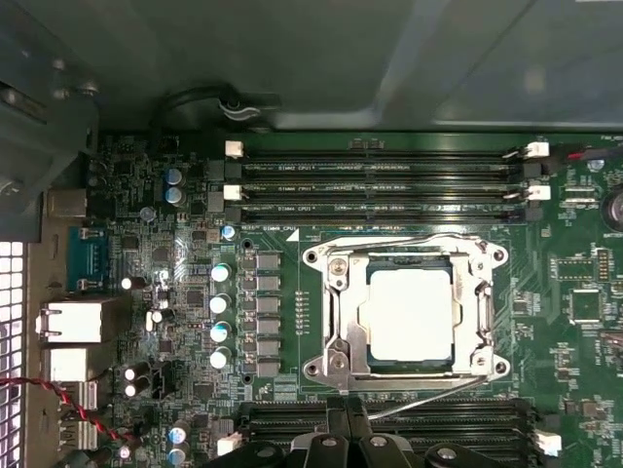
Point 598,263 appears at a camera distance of 8 inches.
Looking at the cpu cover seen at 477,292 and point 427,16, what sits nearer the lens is point 427,16.
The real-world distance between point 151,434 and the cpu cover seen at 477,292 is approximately 7 inches.
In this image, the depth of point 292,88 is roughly 6 inches.
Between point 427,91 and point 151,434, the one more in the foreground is point 427,91.
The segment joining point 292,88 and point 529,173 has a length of 5 inches.
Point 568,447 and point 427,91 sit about 7 inches from each other.
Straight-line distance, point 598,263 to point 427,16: 6 inches.
